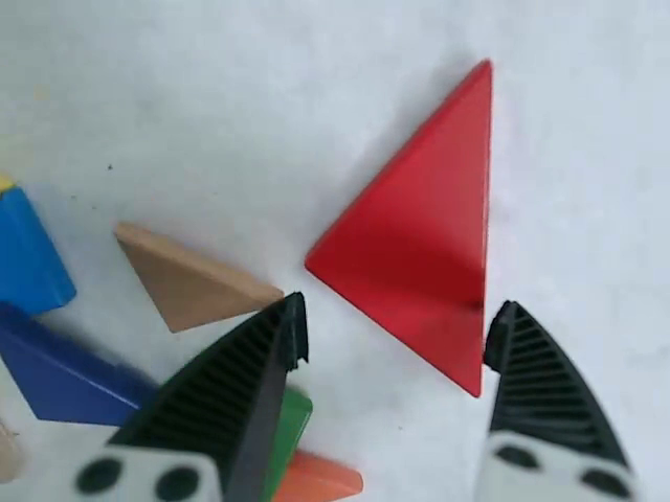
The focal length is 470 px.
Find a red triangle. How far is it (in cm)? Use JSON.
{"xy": [419, 241], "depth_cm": 12.7}
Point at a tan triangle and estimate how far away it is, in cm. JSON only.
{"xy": [194, 283], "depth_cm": 13.4}
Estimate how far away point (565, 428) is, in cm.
8.2
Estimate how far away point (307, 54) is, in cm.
11.5
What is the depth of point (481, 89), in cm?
11.1
